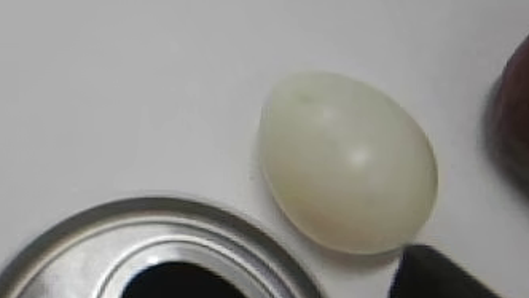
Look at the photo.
To grasp the white egg, what opening width is needed?
a. 0.054 m
b. 0.085 m
c. 0.210 m
d. 0.133 m
a
In this picture, how far from the camera is the white egg?
a. 0.404 m
b. 0.211 m
b
